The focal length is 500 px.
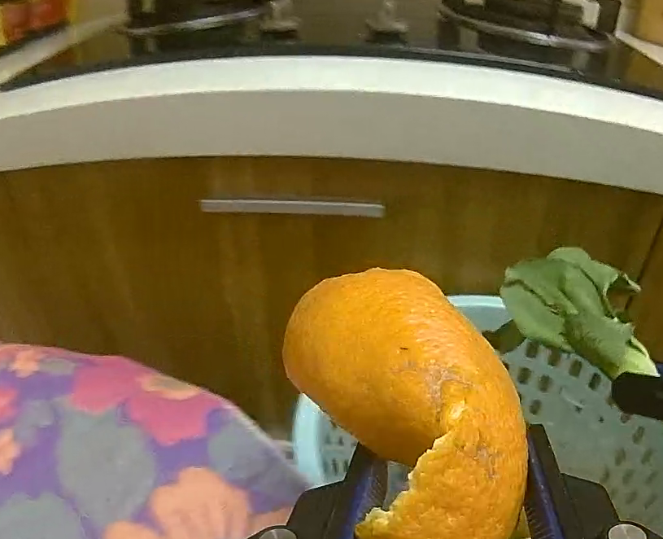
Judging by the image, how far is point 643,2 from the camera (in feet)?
2.088

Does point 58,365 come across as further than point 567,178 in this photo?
No

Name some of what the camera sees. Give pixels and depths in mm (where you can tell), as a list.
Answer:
- flowered cloth (8, 475)
- basket (586, 434): 377 mm
- white counter (374, 108): 317 mm

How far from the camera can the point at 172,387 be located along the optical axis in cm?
28.3

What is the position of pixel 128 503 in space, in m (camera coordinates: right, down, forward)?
(-0.102, 0.104, 0.205)

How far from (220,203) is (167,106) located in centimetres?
8.9

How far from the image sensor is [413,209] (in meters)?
0.379

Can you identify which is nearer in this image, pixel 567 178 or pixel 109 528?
pixel 109 528

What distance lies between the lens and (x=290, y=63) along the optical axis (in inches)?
14.42

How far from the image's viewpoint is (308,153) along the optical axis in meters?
0.345

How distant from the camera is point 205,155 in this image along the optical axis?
0.371 meters

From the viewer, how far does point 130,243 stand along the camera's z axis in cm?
43.8

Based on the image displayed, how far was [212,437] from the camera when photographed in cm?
24.1

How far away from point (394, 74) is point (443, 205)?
107 millimetres

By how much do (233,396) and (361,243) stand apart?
10.19 inches

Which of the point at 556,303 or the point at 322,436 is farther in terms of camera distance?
the point at 322,436

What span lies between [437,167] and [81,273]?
0.362 metres

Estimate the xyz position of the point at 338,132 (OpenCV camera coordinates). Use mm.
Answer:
(2, -92, 331)
